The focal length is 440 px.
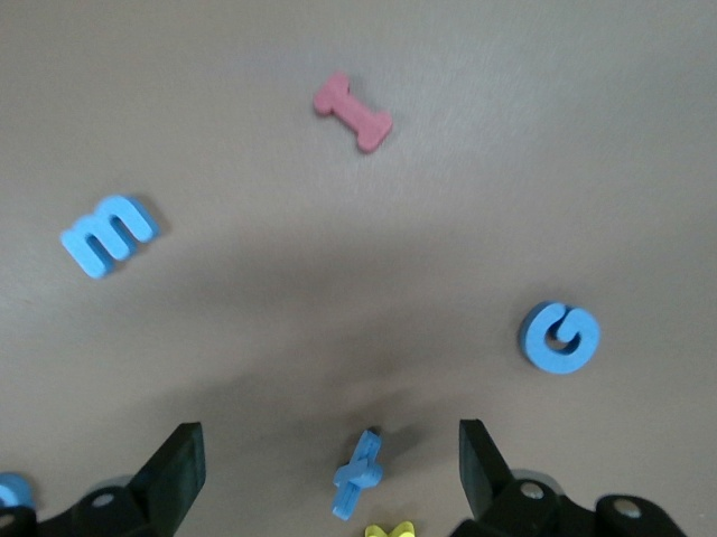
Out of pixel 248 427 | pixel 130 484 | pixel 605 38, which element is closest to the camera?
pixel 130 484

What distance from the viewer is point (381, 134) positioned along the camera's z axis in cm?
17.5

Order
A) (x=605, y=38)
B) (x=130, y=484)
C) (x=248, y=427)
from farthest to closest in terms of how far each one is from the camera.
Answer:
(x=248, y=427)
(x=605, y=38)
(x=130, y=484)

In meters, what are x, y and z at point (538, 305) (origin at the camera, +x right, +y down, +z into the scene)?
(0.079, 0.016, 0.192)

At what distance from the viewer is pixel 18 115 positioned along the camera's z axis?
184 mm

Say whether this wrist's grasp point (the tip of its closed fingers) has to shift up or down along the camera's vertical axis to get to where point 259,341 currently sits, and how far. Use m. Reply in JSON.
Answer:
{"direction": "up", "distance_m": 0.027}

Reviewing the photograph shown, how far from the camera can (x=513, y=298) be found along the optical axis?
0.19 m

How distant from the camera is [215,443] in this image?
0.21 meters

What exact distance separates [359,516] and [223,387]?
0.303ft

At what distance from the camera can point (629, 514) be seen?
0.09 metres

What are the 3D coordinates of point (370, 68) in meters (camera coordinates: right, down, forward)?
(0.004, -0.083, 0.178)

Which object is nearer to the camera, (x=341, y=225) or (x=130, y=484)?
(x=130, y=484)

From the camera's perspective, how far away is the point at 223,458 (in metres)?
0.21

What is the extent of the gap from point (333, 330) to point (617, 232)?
5.20 inches

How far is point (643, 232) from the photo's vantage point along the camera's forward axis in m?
0.19

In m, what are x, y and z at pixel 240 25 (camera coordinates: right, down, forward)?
(-0.049, -0.100, 0.176)

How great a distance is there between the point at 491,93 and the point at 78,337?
0.21 m

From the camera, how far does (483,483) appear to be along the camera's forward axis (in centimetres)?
11.8

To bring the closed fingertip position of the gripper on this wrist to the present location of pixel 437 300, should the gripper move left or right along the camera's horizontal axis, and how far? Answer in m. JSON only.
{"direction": "right", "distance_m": 0.045}

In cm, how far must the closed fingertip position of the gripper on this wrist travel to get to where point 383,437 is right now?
5.1

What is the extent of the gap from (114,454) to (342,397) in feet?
0.38

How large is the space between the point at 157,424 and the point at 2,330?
83mm

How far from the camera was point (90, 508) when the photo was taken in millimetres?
100

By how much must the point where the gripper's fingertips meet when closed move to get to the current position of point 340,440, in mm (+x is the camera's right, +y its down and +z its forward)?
(1, 21, 42)

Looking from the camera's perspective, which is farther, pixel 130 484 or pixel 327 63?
pixel 327 63

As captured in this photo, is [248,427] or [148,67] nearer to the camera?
[148,67]

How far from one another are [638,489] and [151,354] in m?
0.24
